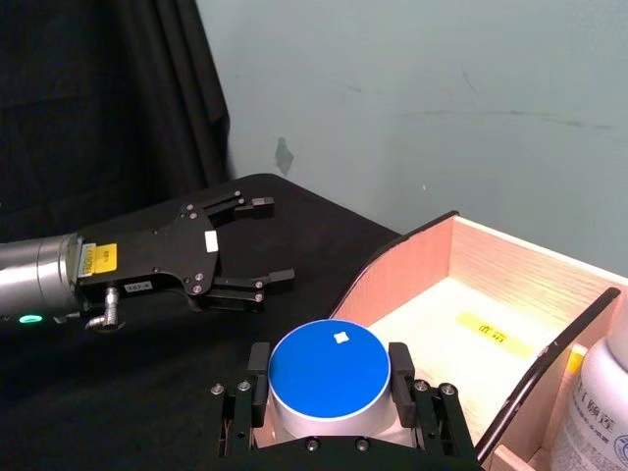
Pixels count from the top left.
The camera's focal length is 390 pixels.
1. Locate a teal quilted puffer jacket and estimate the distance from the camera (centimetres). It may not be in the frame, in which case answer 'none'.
none
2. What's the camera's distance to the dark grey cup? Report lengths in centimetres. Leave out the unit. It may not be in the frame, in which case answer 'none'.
none
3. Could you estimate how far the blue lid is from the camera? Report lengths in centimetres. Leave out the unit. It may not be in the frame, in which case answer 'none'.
15.2
